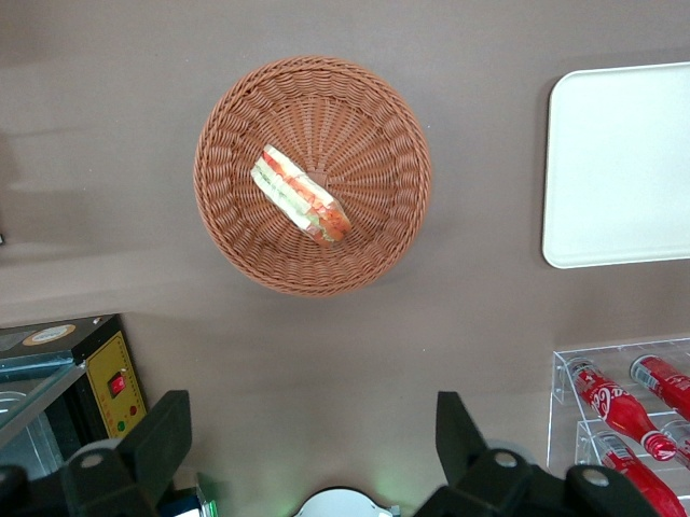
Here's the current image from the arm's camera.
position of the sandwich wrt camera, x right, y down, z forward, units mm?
[-54, -78, 470]

